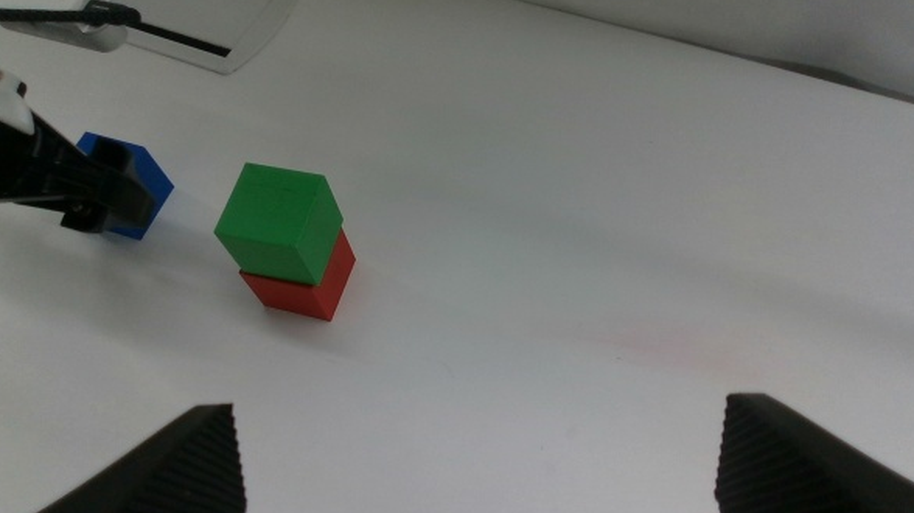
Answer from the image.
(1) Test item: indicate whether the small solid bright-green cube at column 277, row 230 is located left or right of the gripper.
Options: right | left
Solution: left
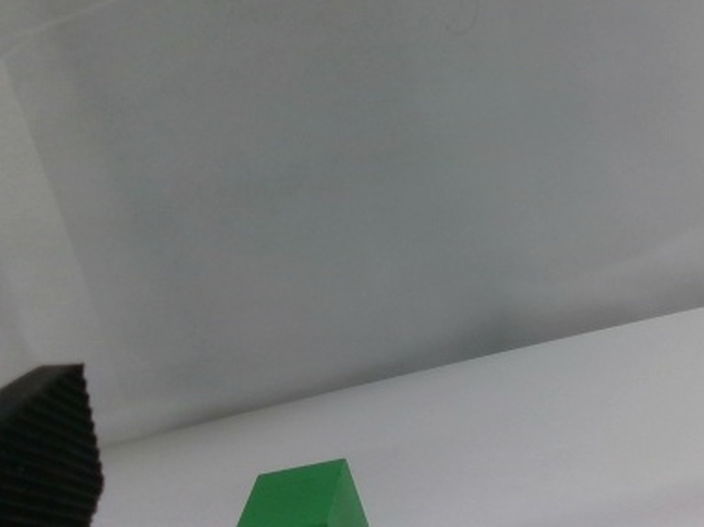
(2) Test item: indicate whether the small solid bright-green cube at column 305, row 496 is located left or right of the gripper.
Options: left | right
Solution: left
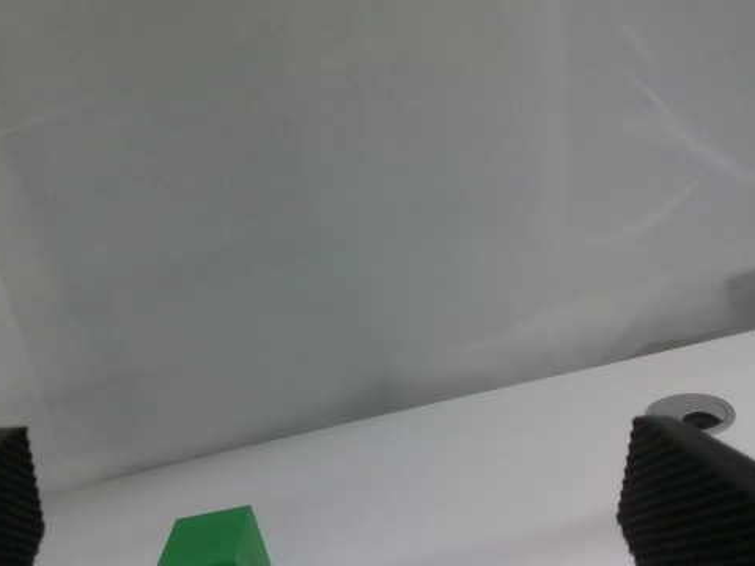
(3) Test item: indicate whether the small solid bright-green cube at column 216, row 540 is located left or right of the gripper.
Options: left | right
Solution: left
